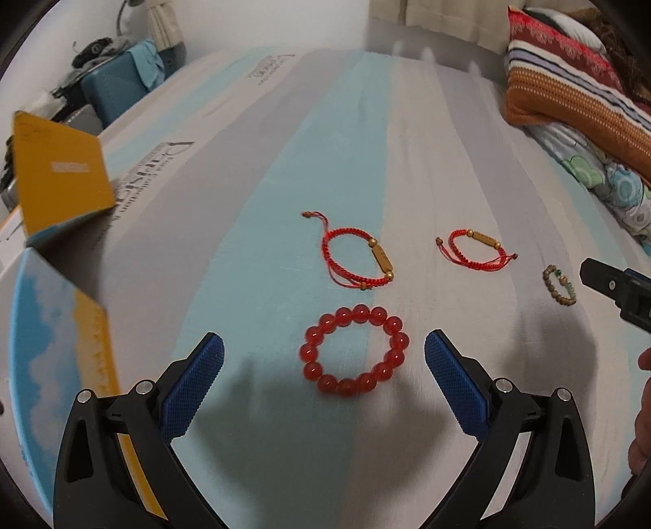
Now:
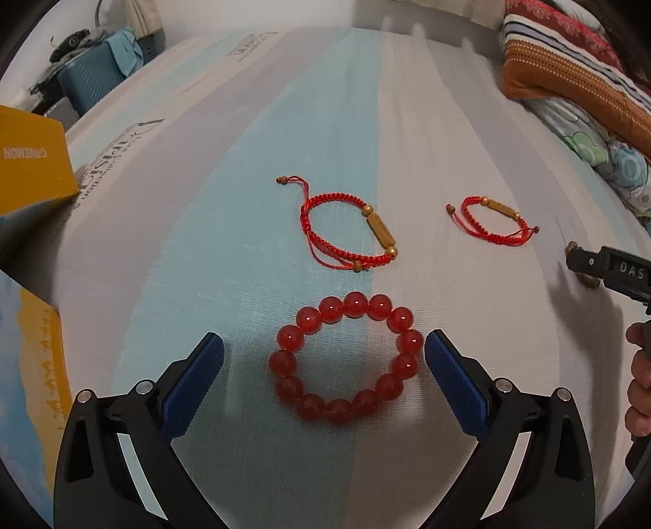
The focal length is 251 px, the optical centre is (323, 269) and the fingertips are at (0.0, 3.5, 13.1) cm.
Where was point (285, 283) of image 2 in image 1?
[310, 296]
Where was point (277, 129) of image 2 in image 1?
[300, 164]
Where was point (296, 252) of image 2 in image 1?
[318, 273]
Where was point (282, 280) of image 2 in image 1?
[308, 294]
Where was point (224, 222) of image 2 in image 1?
[261, 246]
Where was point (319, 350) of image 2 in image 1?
[334, 345]
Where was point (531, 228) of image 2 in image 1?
[509, 255]
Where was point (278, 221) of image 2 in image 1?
[304, 248]
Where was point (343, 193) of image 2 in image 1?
[355, 228]
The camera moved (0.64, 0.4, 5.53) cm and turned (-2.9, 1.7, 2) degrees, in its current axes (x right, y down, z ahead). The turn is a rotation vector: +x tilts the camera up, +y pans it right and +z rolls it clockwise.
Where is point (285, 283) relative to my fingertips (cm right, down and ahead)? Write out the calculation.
Match in image 1: (310, 296)
Lens distortion: small
Corrected for the turn = (310, 296) rotated by (2.9, -1.7, -2) degrees = (303, 284)
Shift in x = 303 − 285 = 18 px
Pixels from centre = 303 − 323 = -20 px
Depth = (focal length × move right − pixels from centre × move ahead) / shift = (251 × 0.64 − (-20) × 5.53) / 18 = (160.64 − (-110.6)) / 18 = 271.24 / 18 = 15.1 cm
Right of the camera = (x − centre x) × depth / focal length = (285 − 323) × 15.1 / 251 = -2.3 cm
Down from the camera = (y − centre y) × depth / focal length = (283 − 269) × 15.1 / 251 = 0.8 cm
From the fingertips = (right, down, depth) − fingertips = (-2.3, 0.8, 15.1) − (0.0, 3.5, 13.1) = (-2.3, -2.7, 2.0) cm
Would closing now pinch that exact spot? no
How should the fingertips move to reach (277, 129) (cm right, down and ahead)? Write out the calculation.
Match in image 1: (300, 164)
Lens distortion: too large to triangulate
Estimated depth ≈ 24.0 cm
Right of the camera ≈ -5.0 cm
Down from the camera ≈ -15.2 cm
From the fingertips = (right, down, depth) − fingertips = (-5.0, -15.2, 24.0) − (0.0, 3.5, 13.1) = (-5.0, -18.7, 10.9) cm
Would closing now pinch that exact spot? no
